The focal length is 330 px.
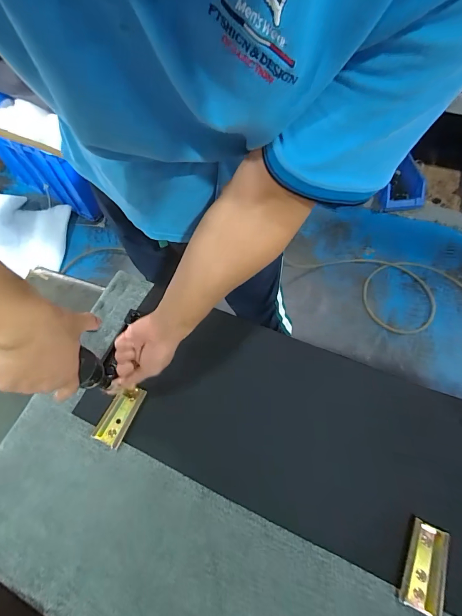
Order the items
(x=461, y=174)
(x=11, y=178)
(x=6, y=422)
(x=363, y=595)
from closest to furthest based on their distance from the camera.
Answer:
(x=363, y=595) → (x=6, y=422) → (x=461, y=174) → (x=11, y=178)

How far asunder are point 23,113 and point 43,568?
1.553 metres

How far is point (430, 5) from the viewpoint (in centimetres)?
14.3

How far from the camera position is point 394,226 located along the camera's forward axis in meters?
1.381

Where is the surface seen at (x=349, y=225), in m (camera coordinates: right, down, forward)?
(0.502, -0.352, 1.389)

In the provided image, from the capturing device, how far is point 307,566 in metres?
0.429

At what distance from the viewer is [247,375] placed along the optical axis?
2.956 feet

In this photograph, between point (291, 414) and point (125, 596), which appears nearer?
point (125, 596)

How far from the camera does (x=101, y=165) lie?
0.390 meters

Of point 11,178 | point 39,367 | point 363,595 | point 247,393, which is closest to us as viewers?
point 39,367

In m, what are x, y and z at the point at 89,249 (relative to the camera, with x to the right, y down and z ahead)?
(-0.625, -0.259, 1.426)

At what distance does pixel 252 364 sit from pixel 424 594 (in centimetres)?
56.0

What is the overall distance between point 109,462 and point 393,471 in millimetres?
473

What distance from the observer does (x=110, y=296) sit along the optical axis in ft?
2.055

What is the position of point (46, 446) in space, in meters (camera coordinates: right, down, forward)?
(-0.284, 0.212, 0.503)

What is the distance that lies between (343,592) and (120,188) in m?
0.576

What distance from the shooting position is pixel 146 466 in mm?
489

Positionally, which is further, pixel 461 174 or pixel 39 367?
pixel 461 174

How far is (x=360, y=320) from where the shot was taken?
1.223 meters

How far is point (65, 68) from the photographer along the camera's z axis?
0.219 m

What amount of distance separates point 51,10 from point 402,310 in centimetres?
128.4

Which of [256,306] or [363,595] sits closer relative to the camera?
[363,595]

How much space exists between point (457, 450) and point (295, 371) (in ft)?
1.268
